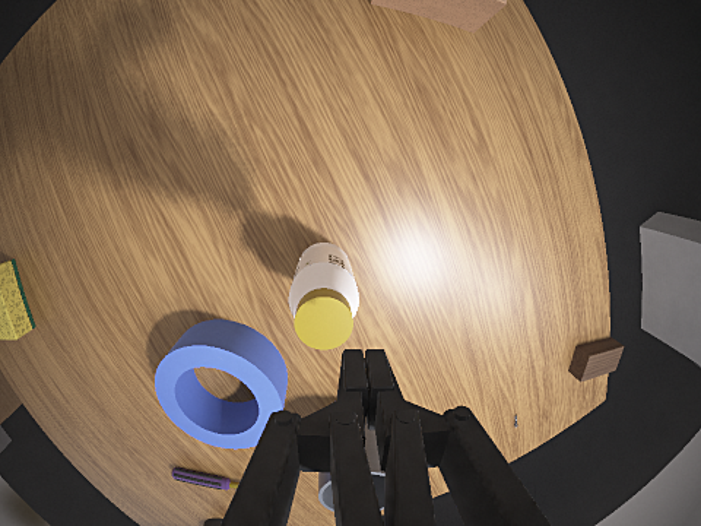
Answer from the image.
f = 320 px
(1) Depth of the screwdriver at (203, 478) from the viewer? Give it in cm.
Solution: 30.3 cm, roughly.
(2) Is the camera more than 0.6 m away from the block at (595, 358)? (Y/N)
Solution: N.
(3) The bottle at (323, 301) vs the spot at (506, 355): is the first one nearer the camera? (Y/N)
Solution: Y.
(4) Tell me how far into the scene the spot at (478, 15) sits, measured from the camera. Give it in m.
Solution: The camera is 0.182 m from the spot at (478, 15).
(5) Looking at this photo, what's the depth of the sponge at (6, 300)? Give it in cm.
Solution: Roughly 20.5 cm.
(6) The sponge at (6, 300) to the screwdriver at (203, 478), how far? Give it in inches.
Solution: 12.8 in
